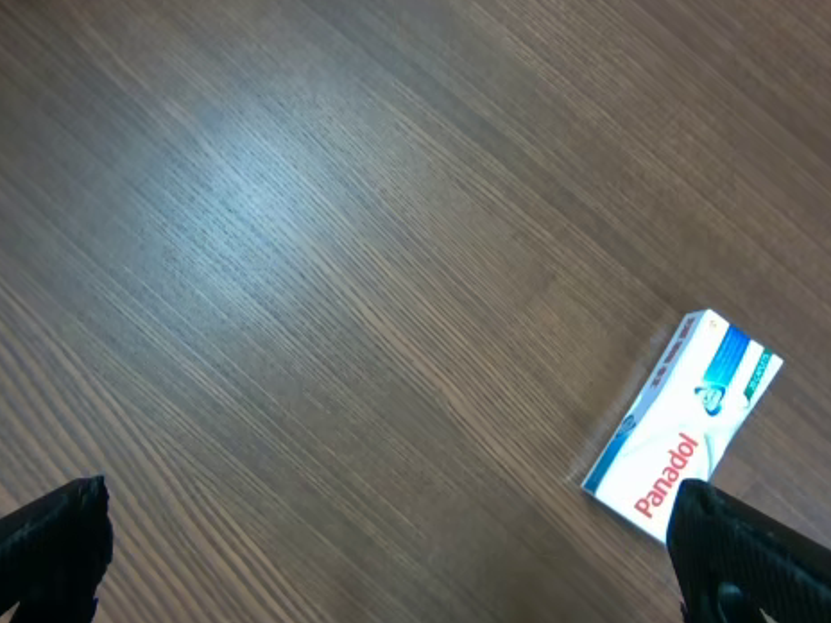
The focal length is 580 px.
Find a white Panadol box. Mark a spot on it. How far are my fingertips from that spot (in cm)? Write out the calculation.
Where the fingertips would meet: pixel (386, 508), depth ≈ 9.5 cm
White Panadol box: pixel (711, 375), depth ≈ 30.9 cm
Ahead = object depth - fingertip depth = 30.9 - 9.5 = 21.4 cm
Right of the fingertips ≈ 17.2 cm
Down from the fingertips ≈ 0.5 cm
Total distance = √(ahead² + right² + down²) = √(21.4² + 17.2² + 0.5²) = 27.5 cm
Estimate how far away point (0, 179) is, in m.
0.32
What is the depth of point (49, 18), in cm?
33.7
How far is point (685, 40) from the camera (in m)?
0.37
